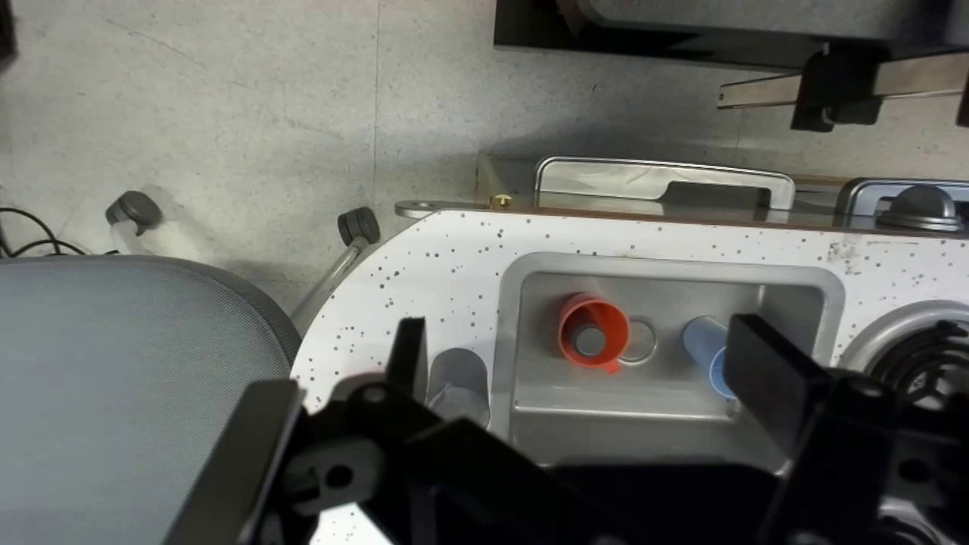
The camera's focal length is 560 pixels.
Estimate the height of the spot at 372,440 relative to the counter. 0.299 m
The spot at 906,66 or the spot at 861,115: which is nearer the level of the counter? The spot at 861,115
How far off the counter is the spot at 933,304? 0.000 m
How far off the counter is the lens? 0.391 m
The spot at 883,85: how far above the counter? 0.111 m
